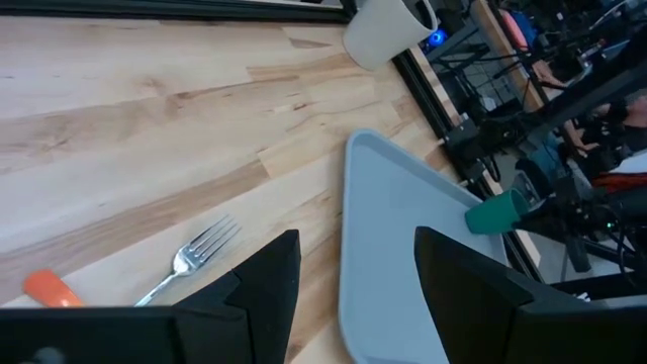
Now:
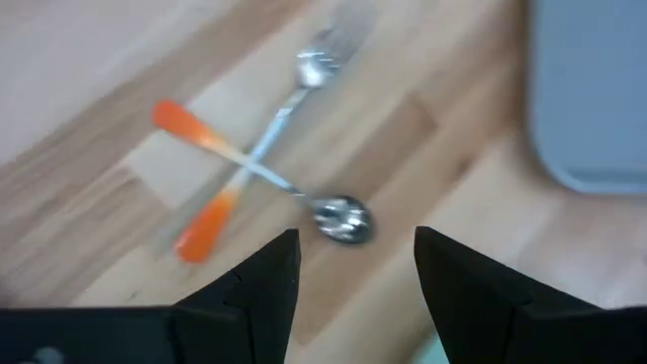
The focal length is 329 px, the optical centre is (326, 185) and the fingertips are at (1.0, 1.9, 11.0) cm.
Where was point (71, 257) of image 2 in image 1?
out of view
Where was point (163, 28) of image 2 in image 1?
[66, 215]
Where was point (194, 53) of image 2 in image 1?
[86, 236]
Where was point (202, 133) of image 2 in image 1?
[67, 302]
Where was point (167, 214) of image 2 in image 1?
out of view
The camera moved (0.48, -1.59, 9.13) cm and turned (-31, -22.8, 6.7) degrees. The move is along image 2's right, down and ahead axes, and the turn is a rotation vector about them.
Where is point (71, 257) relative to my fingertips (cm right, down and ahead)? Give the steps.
Same point in image 1: out of view, so can't triangulate
Estimated depth ≈ 19.4 cm
Right of the camera ≈ -15.3 cm
Down from the camera ≈ 4.3 cm
From the fingertips = (right, down, depth) - fingertips = (-15.3, 4.3, 19.4) - (1.0, 1.9, 11.0) = (-16.3, 2.4, 8.4) cm
Between the fingers? no
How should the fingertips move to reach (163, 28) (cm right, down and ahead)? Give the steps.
Same point in image 1: (66, 215)
Lens distortion: small
Corrected for the turn = (66, 215) rotated by (31, 22.8, -6.7) degrees = (220, 58)
Parallax in x = 220 - 163 = 57 px
Pixels from centre = 220 - 326 = -106 px
Depth = (focal length × move right - pixels from centre × move ahead) / parallax = (329 × 0.48 - (-106) × 9.13) / 57 = (157.92 - (-967.78)) / 57 = 1125.7 / 57 = 19.7 cm
Right of the camera ≈ -9.9 cm
Down from the camera ≈ -9.6 cm
From the fingertips = (right, down, depth) - fingertips = (-9.9, -9.6, 19.7) - (1.0, 1.9, 11.0) = (-10.9, -11.5, 8.7) cm
Between the fingers? no
